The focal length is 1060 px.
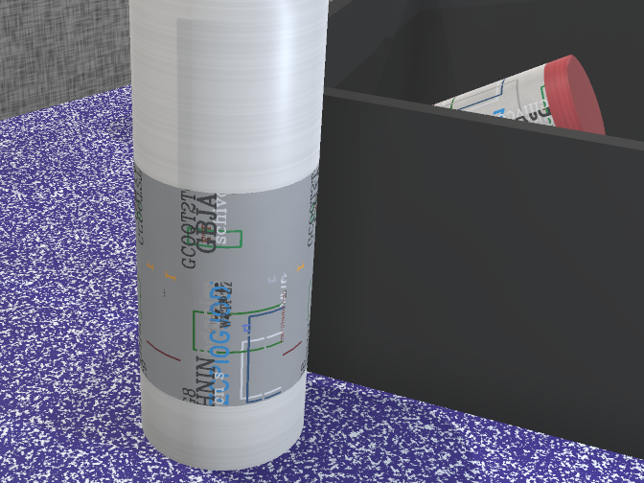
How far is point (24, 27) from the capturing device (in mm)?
959

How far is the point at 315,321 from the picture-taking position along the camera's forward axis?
59.8 centimetres

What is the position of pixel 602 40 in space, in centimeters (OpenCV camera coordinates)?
(22.1, -15.9, 84.2)

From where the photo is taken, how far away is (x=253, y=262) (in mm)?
480

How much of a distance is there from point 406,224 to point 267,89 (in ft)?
0.453

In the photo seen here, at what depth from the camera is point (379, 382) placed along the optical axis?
1.970 feet

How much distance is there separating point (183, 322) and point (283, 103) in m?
0.117

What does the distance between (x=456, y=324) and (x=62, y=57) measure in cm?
58.4

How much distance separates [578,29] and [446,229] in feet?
1.211

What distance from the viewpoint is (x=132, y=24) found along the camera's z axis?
0.452 meters

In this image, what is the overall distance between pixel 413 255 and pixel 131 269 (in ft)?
0.762

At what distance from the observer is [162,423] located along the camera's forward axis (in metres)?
0.532

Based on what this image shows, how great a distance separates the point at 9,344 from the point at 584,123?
14.79 inches

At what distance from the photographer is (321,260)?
0.579 meters

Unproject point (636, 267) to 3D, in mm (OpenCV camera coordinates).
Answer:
(153, 13, 517)

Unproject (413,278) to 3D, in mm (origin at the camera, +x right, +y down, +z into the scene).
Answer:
(49, 20, 563)

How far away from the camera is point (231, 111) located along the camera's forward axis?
0.444 metres

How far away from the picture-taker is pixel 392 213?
551mm
